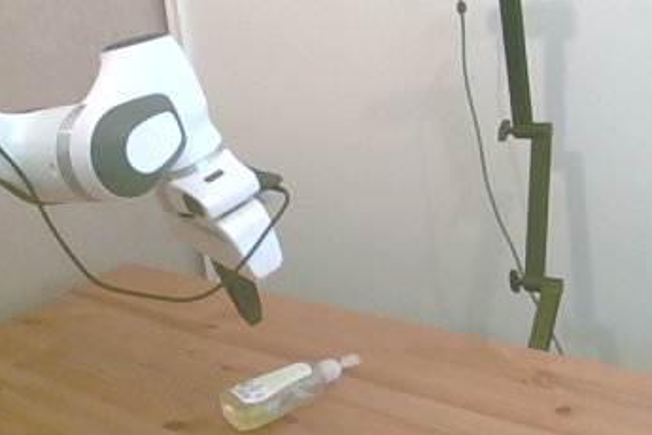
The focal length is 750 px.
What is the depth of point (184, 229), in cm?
85.6
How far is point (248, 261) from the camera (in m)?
0.729
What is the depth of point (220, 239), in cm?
76.9
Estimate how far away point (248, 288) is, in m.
0.835
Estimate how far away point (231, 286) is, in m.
0.840
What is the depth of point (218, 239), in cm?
77.4
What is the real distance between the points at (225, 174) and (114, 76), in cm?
14.5
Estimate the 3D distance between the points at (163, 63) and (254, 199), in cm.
15.8
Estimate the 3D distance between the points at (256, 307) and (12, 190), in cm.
29.8
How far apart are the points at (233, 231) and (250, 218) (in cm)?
2.2
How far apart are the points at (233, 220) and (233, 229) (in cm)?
1.0
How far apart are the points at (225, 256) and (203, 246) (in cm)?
5.5
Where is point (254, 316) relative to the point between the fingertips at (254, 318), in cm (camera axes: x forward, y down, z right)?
-1.1, -0.4, 0.0
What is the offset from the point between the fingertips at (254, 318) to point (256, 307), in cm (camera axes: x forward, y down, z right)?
-1.5, -1.5, 0.2
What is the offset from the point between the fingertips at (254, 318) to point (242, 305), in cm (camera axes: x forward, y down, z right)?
-2.5, -1.9, -1.3
